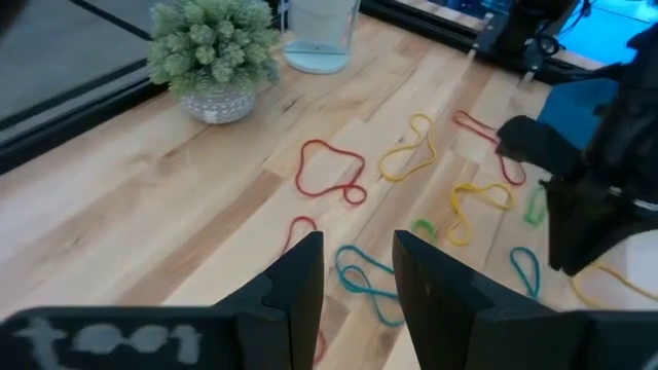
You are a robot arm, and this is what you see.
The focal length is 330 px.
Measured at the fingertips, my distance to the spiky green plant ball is 12.1 inches.
